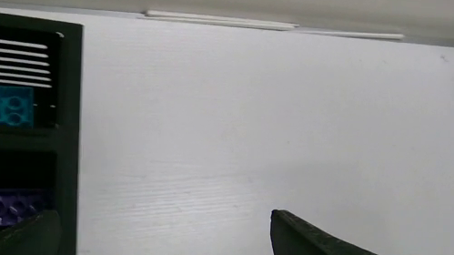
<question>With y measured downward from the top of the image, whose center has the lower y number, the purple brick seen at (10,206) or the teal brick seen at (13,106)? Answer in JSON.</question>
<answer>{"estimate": "the teal brick"}</answer>
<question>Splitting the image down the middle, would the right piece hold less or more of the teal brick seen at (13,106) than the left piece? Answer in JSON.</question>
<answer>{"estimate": "less"}</answer>
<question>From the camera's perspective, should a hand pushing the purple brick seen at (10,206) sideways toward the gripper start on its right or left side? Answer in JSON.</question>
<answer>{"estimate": "left"}</answer>
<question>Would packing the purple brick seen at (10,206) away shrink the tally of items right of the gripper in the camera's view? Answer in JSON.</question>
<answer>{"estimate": "no"}</answer>
